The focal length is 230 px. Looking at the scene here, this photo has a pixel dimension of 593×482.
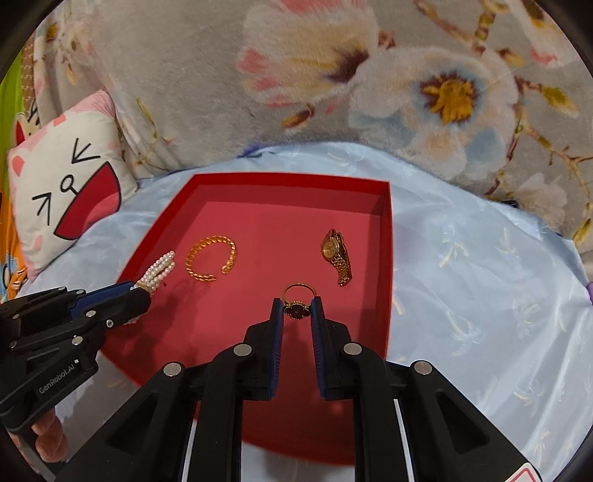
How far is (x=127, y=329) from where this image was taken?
19.1 centimetres

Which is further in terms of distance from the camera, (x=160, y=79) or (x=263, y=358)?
(x=160, y=79)

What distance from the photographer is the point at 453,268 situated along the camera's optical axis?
0.193 m

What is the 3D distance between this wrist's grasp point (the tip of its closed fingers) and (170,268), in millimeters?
105

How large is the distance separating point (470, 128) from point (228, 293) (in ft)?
1.087

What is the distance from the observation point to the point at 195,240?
26.1 centimetres

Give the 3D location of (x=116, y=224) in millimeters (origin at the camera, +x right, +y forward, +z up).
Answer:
(-317, 306, 44)

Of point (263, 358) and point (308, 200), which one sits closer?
point (263, 358)

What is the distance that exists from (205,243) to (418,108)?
0.969 ft

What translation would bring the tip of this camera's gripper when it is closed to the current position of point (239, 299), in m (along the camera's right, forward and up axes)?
(-0.056, 0.078, -0.011)

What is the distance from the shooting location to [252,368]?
0.072m

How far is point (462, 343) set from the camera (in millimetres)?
155

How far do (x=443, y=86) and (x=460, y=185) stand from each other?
0.491 ft

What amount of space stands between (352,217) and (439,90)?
185 mm

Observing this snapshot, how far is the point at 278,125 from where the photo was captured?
290mm

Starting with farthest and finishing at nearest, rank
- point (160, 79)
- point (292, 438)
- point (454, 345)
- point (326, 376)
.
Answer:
point (160, 79) > point (454, 345) > point (292, 438) > point (326, 376)

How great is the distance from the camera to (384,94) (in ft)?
0.675

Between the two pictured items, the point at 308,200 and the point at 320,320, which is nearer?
the point at 320,320

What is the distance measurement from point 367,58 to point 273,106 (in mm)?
142

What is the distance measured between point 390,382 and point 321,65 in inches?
11.23

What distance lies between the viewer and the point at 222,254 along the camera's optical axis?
9.49 inches

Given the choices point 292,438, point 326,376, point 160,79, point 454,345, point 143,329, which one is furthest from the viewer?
point 160,79

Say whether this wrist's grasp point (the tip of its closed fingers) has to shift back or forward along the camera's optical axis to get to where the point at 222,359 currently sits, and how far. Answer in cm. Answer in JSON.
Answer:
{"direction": "back", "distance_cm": 5.8}

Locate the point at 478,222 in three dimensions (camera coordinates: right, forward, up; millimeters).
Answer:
(215, 211, 32)

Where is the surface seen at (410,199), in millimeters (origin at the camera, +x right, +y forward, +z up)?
(130, 238, 57)

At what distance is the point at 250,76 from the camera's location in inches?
9.07

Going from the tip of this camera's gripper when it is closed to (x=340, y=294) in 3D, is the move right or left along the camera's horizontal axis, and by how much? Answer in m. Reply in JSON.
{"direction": "right", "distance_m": 0.037}
